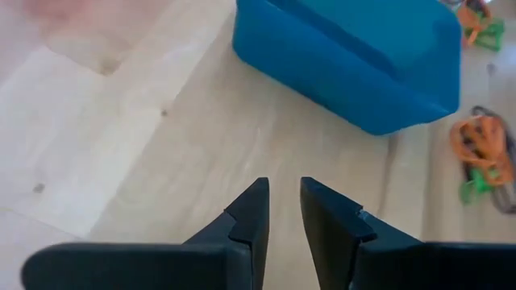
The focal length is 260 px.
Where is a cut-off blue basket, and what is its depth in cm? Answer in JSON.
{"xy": [393, 49], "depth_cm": 28.1}
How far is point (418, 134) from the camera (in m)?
0.267
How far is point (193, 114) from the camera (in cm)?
19.5
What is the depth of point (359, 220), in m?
0.069
